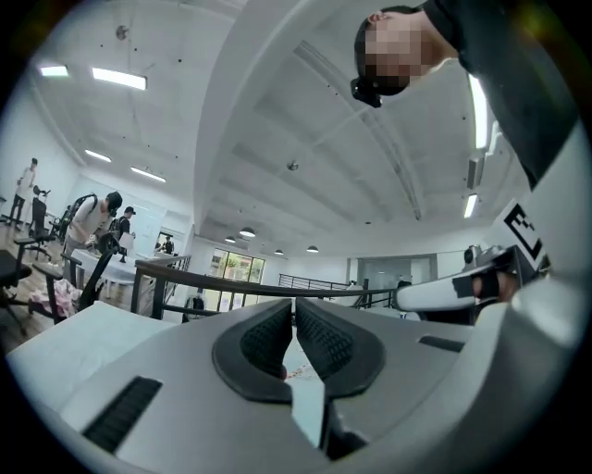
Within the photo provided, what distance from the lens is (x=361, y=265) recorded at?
5.846m

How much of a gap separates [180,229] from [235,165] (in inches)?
121.07

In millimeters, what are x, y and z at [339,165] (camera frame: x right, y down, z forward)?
(1004, -1611, 2971)

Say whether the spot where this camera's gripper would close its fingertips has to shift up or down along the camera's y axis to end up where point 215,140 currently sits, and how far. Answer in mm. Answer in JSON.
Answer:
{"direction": "up", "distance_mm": 953}

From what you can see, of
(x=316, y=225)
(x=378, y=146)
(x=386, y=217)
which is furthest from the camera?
(x=316, y=225)

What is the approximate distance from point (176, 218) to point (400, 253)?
8.157 metres

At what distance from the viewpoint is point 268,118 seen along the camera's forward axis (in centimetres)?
206.6

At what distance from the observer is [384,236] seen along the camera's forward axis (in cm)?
492.9

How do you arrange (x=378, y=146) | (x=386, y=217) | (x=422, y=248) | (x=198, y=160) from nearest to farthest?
(x=198, y=160) → (x=378, y=146) → (x=422, y=248) → (x=386, y=217)

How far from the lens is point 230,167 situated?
3.503m

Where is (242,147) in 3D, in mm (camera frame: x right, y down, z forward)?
(-1231, -2032, 2843)

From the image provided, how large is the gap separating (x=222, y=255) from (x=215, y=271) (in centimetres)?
88.4

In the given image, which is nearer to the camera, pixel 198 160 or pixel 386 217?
pixel 198 160

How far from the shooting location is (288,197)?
4.710 meters

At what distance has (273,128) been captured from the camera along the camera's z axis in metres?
2.243

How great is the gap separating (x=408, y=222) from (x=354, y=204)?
226.3cm

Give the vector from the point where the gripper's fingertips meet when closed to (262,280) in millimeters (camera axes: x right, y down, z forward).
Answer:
(-1735, 2344, 6813)

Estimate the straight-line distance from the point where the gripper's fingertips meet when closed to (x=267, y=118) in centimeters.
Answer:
294.2

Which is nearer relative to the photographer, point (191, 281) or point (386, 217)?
point (191, 281)

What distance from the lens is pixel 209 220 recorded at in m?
6.292

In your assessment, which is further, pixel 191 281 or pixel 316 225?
pixel 316 225

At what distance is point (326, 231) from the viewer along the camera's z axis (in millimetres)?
6882

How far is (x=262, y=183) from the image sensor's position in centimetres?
413.8

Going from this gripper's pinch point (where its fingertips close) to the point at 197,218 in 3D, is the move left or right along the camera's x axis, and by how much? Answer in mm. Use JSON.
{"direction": "left", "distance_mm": 2872}

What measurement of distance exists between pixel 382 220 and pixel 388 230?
1.680 ft

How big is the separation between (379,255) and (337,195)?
2899 millimetres

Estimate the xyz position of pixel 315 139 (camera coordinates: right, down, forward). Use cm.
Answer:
(39.9, -188.6, 243.7)
